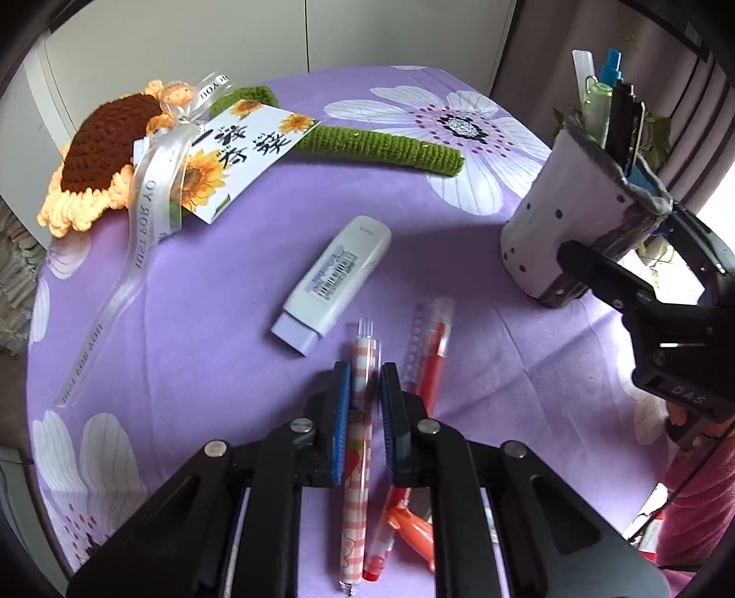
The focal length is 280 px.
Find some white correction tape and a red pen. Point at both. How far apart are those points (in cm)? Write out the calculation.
White correction tape: at (338, 281), depth: about 13.0 cm
Red pen: at (432, 364), depth: about 12.7 cm
Difference across the image: about 5.8 cm
Depth difference = 13.0 - 12.7 = 0.3 cm
Straight-line distance = sqrt(difference across the image^2 + depth difference^2) = sqrt(5.8^2 + 0.3^2) = 5.8 cm
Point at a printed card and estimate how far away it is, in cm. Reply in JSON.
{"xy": [239, 152], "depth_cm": 15.6}
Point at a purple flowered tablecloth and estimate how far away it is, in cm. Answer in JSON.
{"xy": [207, 322], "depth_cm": 13.3}
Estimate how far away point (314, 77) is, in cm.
28.1
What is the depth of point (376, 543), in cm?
8.8
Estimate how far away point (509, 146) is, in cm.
23.0
